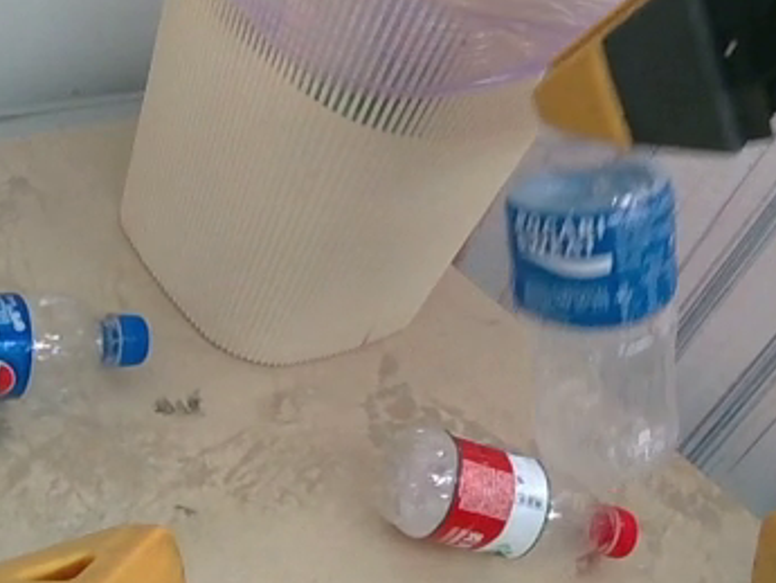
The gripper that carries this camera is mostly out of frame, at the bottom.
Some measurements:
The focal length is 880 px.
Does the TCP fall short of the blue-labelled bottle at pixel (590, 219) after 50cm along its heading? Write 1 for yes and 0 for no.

0

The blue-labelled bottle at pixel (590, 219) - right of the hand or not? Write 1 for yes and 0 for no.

1

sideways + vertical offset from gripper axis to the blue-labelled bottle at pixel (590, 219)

right 4.5cm, down 5.9cm

